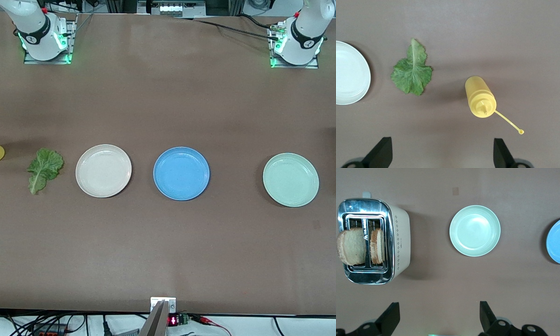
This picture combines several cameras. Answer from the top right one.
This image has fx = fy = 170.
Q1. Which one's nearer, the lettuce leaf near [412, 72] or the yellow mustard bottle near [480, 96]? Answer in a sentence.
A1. In this photo, of the lettuce leaf near [412, 72] and the yellow mustard bottle near [480, 96], the one closer to the camera is the yellow mustard bottle.

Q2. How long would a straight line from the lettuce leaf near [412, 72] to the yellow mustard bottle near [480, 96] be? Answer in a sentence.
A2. As the crow flies, the lettuce leaf near [412, 72] to the yellow mustard bottle near [480, 96] is 24.0 centimeters.

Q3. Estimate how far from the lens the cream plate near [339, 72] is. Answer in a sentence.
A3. The cream plate near [339, 72] has a depth from the camera of 55.2 centimeters.

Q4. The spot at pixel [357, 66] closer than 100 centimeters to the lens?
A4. Yes

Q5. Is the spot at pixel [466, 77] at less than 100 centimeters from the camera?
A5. Yes

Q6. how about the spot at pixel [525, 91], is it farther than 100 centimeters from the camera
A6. No

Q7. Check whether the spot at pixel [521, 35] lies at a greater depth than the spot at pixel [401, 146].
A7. No

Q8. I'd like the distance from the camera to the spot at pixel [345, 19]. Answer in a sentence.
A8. The depth of the spot at pixel [345, 19] is 51.4 centimeters.

